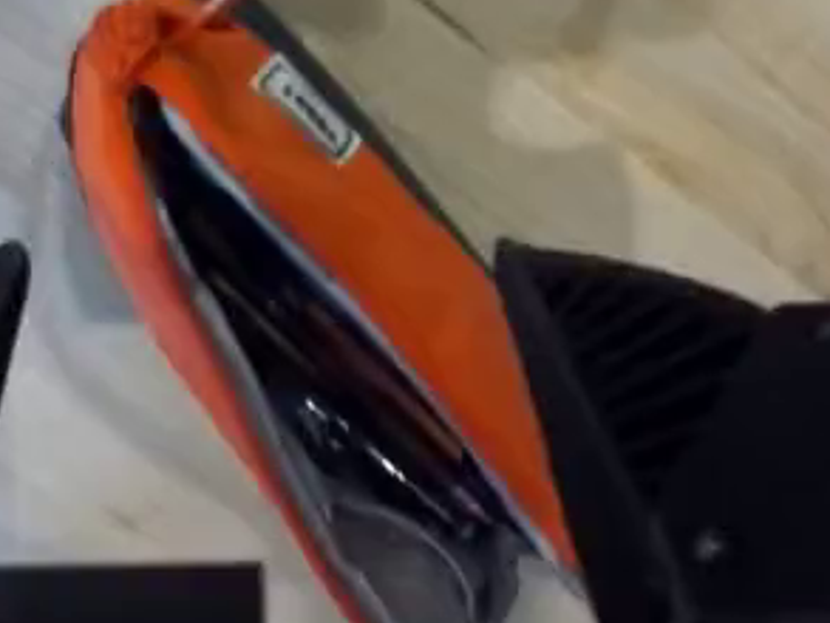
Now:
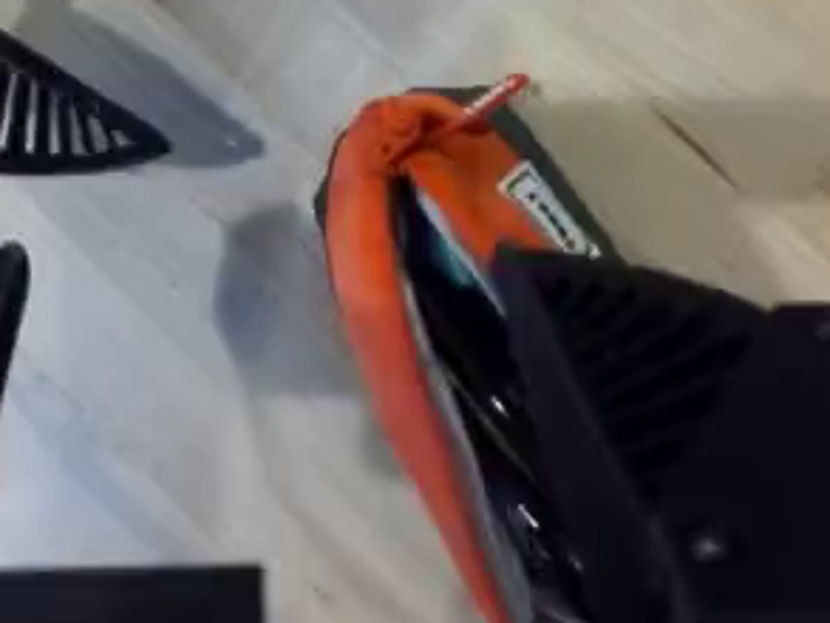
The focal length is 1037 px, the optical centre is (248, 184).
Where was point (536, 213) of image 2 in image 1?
[293, 108]
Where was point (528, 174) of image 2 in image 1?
[280, 67]
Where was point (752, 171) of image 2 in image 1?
[500, 36]
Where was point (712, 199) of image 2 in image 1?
[465, 69]
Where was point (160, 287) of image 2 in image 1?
out of view
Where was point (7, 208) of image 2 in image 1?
out of view
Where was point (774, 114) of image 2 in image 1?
out of view
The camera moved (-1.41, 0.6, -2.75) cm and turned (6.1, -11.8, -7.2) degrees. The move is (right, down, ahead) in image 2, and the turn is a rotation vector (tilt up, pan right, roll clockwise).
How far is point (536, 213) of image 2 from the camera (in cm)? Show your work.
Match in image 1: (293, 108)
Lens distortion: small
Without the rotation = (293, 108) rotated by (-6.1, 11.8, 7.2) degrees = (514, 238)
Shift in y = 238 - 213 = 25 px
Pixels from centre = 238 - 184 = 54 px
Depth = (focal length * move down - pixels from centre * move ahead) / shift = (1037 * 0.6 - 54 * (-2.75)) / 25 = (622.2 - (-148.5)) / 25 = 770.7 / 25 = 30.8 cm
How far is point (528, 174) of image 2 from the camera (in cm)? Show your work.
Match in image 1: (280, 67)
Lens distortion: small
Without the rotation = (280, 67) rotated by (-6.1, 11.8, 7.2) degrees = (505, 195)
Shift in x = 505 - 528 = -23 px
Pixels from centre = 505 - 248 = 257 px
Depth = (focal length * move right - pixels from centre * move ahead) / shift = (1037 * (-1.41) - 257 * (-2.75)) / (-23) = (-1462.17 - (-706.75)) / (-23) = -755.42 / (-23) = 32.8 cm
